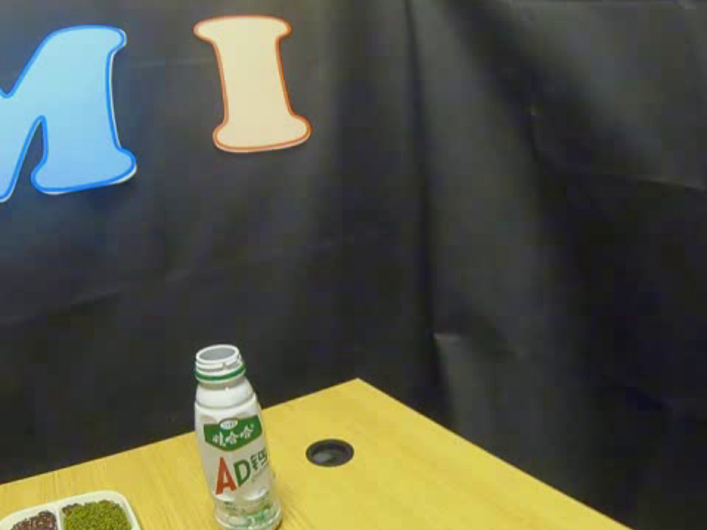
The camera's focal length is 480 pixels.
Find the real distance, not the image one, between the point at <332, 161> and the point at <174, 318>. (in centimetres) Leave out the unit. 40.1
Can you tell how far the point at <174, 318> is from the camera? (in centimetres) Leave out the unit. 68.7
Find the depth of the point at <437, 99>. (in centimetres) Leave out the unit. 85.2
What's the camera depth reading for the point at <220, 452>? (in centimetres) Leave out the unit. 33.4
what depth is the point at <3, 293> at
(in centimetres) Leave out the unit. 52.3
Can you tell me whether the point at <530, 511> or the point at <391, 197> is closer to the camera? point at <530, 511>
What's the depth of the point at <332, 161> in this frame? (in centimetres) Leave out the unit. 82.9
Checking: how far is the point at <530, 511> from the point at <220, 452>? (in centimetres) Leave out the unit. 30.6
